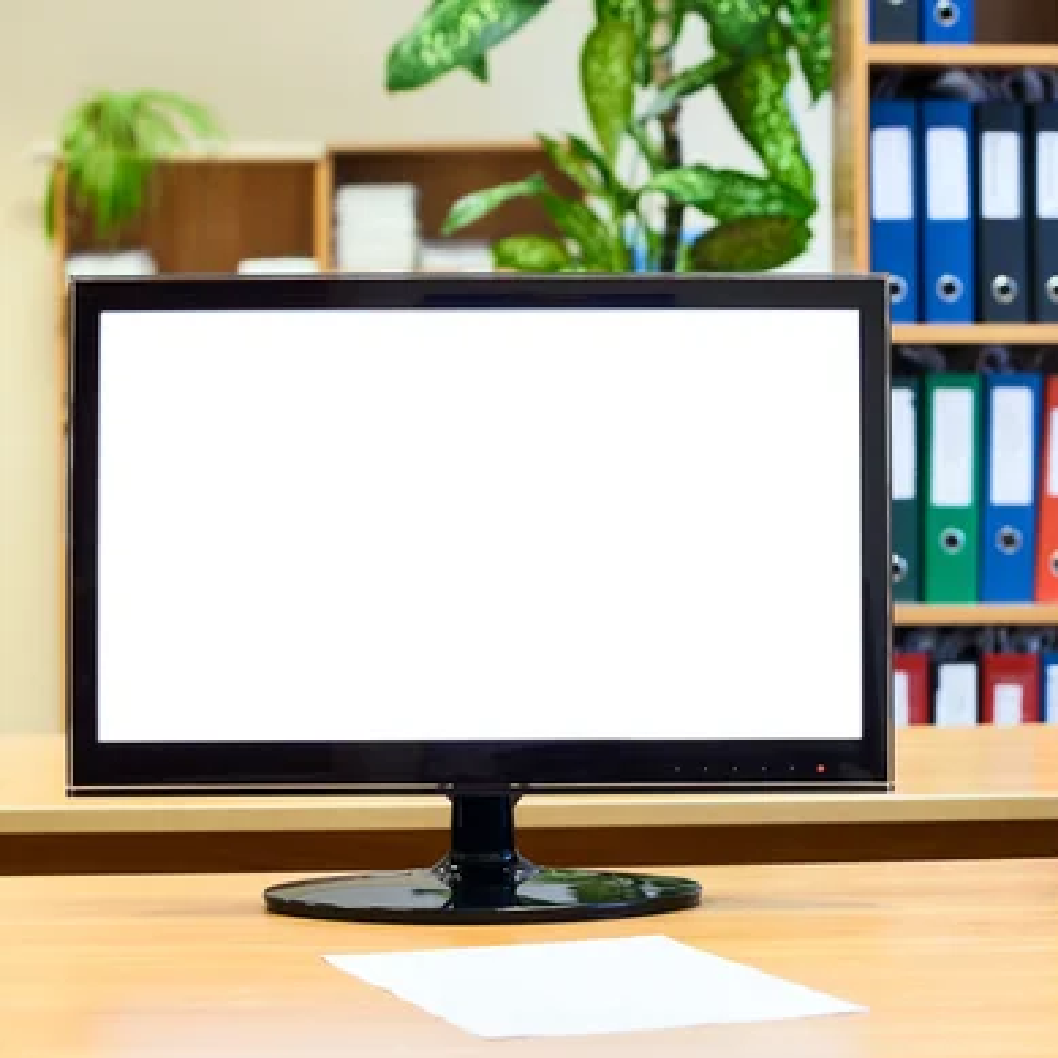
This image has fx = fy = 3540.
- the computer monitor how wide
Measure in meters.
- Approximately 0.53 meters
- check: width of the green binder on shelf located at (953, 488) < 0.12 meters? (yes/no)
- Yes
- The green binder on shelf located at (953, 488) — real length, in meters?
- Approximately 0.29 meters
